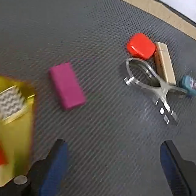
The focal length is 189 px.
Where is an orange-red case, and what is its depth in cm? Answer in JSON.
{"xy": [140, 46], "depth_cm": 29.8}
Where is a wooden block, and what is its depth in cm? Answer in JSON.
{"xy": [165, 63], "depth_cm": 30.5}
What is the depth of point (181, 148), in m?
0.29
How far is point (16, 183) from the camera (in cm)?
6.8
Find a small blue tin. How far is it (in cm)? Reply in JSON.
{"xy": [190, 86], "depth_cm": 31.3}
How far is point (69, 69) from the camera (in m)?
0.24
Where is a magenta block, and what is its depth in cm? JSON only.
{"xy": [67, 84], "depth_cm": 23.1}
